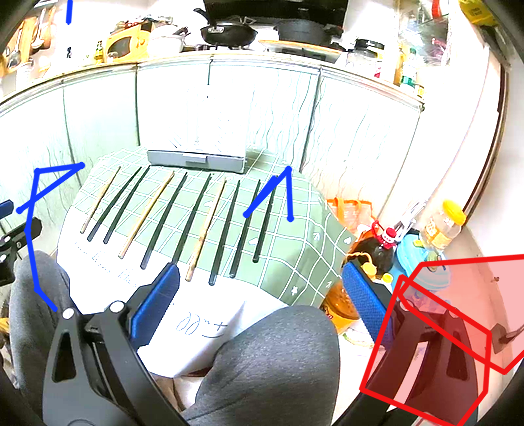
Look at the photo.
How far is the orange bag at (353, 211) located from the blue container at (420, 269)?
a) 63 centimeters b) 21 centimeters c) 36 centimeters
c

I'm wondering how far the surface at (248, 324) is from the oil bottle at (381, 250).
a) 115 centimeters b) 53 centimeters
b

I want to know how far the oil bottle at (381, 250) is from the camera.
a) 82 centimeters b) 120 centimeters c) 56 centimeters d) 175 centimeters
c

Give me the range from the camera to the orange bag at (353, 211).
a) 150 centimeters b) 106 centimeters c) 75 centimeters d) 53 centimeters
c

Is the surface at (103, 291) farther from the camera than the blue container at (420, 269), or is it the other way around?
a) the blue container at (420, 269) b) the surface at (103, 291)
a

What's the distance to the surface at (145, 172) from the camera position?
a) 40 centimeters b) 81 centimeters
a

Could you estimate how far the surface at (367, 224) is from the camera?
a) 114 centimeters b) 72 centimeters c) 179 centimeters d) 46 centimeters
b

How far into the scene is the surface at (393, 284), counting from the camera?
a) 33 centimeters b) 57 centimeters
b

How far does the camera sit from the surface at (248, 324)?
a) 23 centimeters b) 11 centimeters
a

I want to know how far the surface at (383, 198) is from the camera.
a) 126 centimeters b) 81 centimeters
b

